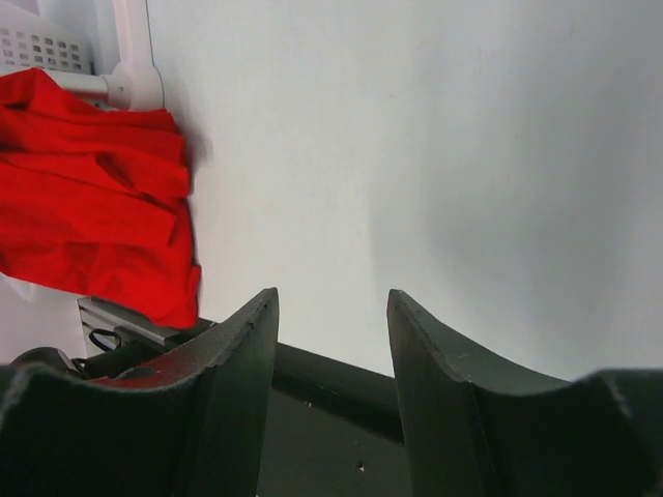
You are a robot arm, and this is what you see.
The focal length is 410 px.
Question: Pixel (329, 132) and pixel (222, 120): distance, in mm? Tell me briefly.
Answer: About 122 mm.

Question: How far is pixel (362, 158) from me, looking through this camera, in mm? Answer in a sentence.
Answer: That's 230 mm.

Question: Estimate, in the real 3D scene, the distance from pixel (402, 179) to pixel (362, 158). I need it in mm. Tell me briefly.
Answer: Close to 30 mm.

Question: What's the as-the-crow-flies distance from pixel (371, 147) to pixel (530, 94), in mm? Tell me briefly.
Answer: 86 mm or so.

